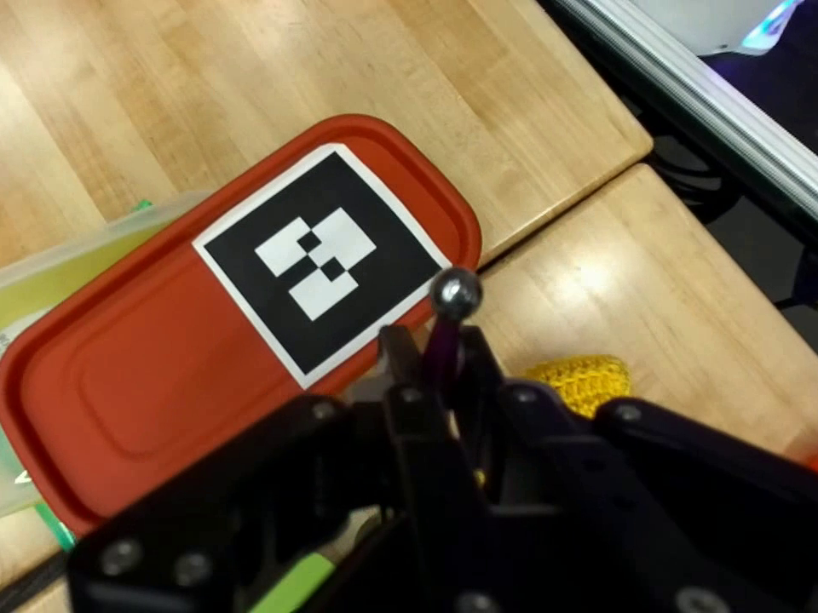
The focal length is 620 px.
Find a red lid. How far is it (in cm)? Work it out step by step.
Pixel: (143, 384)
Endpoints: (25, 466), (444, 176)
Apparent span = √((444 − 25)² + (466 − 176)²) = 510 px
Real span ≈ 23.5 cm
Distance = focal length × real span / apparent span = 620 × 23.5 / 510 = 28.6 cm
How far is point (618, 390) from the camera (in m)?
0.345
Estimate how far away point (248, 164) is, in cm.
44.9
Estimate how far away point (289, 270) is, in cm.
30.5
